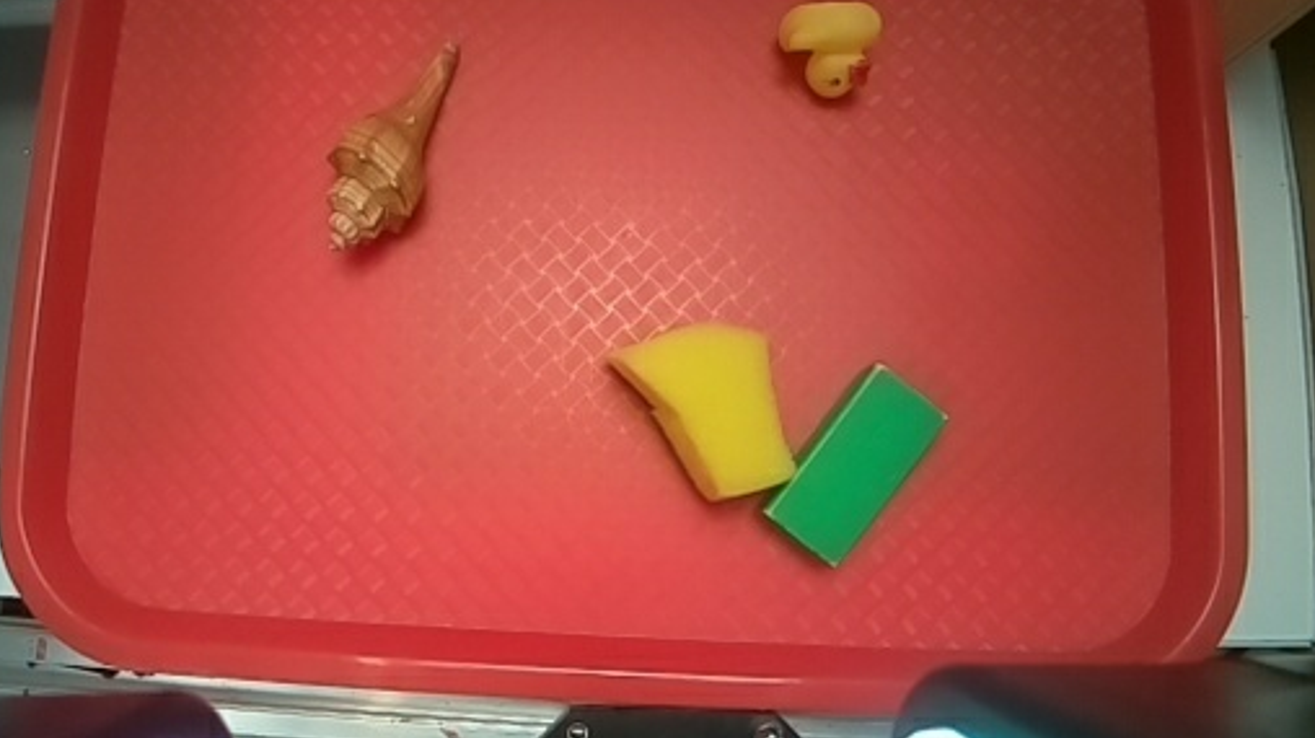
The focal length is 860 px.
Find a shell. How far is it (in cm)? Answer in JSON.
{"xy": [394, 154], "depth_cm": 27.6}
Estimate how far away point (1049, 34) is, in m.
0.298
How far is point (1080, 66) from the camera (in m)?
0.297
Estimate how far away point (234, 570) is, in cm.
29.2
